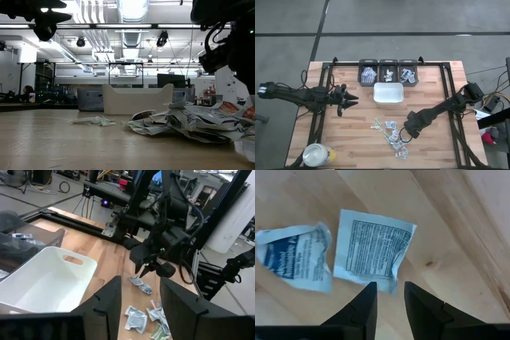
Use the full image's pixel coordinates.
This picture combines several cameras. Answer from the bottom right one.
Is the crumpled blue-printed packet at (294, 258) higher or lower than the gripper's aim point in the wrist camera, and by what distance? Up: 2.1 centimetres.
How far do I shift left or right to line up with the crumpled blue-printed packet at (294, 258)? Left: 6.2 centimetres.
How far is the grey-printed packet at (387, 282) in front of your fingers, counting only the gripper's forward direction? 0.8 centimetres.
